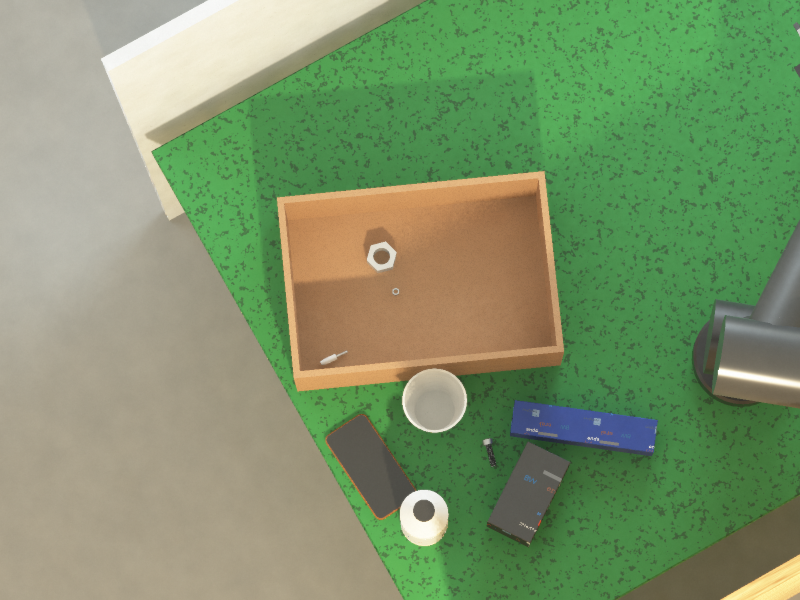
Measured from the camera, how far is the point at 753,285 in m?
4.46

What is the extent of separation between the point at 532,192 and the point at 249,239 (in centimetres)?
41.5

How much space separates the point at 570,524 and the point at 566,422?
0.480ft

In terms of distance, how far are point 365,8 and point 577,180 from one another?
40.3 cm

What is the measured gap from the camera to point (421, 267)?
4464 millimetres

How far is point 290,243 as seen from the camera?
4.47 meters

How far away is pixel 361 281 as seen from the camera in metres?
4.46

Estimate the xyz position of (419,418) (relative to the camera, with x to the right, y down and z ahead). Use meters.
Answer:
(0.028, 0.170, 4.423)

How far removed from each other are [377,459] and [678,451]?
1.412 ft

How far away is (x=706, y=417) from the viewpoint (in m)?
4.42

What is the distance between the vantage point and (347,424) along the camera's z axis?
4418mm

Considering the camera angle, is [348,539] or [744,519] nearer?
[744,519]

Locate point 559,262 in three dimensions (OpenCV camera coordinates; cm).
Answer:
(23.1, -5.4, 446.6)

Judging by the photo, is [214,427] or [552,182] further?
[214,427]

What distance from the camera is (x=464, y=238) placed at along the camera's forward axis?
176.02 inches

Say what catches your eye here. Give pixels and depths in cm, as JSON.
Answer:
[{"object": "box", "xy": [528, 494], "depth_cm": 434.4}, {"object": "phone", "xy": [370, 466], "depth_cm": 440.7}]

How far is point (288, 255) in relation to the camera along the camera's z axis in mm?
4350

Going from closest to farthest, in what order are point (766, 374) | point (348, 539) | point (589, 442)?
point (766, 374) → point (589, 442) → point (348, 539)
